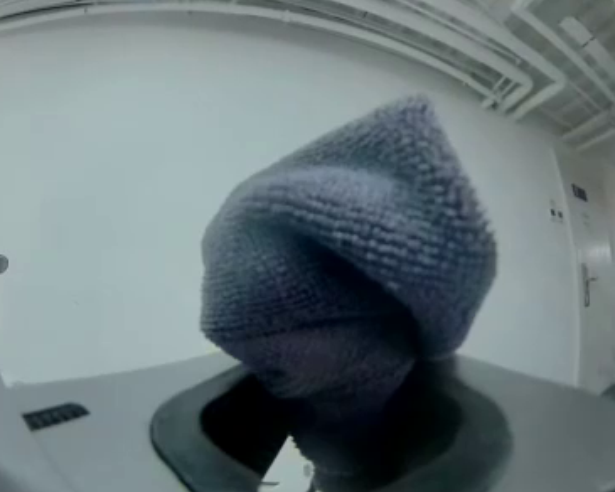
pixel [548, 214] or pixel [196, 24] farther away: pixel [548, 214]
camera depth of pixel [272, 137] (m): 1.025
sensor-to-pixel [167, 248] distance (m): 0.872
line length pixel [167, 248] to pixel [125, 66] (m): 0.993
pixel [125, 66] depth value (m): 0.961
